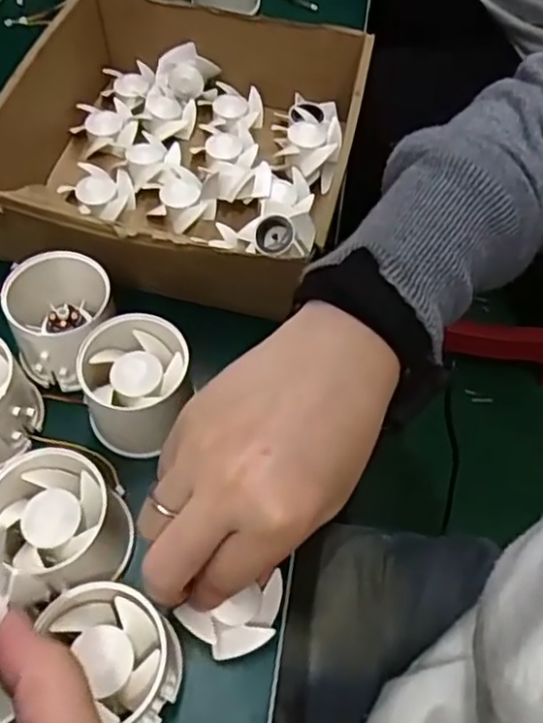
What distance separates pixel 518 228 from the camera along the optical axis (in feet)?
1.01

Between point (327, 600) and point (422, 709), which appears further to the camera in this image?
point (327, 600)

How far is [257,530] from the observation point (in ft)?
0.79

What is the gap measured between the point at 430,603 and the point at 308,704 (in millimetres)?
114

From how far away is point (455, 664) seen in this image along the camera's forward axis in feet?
1.36

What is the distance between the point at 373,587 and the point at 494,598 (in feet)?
0.66

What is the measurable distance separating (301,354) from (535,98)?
0.17m

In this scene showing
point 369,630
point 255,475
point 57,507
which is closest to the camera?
point 255,475

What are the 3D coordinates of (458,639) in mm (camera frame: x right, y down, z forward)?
(115, 170, 431)

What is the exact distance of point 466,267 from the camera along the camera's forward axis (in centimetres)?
28.9

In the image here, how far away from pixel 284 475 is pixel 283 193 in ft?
0.74

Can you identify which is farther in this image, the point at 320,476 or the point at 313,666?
the point at 313,666

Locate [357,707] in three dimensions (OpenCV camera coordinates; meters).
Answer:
(0.059, 0.239, 0.489)

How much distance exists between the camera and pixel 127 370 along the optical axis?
12.87 inches

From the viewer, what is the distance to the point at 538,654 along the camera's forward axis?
253mm

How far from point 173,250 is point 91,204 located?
4.02 inches

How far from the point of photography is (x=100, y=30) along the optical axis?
459 mm

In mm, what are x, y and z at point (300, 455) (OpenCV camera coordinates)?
(10, 33, 245)

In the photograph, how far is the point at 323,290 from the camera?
271 mm

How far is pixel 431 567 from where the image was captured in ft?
1.65

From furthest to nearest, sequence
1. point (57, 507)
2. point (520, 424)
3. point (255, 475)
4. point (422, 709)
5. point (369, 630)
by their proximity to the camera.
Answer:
point (520, 424), point (369, 630), point (422, 709), point (57, 507), point (255, 475)

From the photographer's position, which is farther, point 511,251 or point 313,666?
point 313,666

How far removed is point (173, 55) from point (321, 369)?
11.75 inches
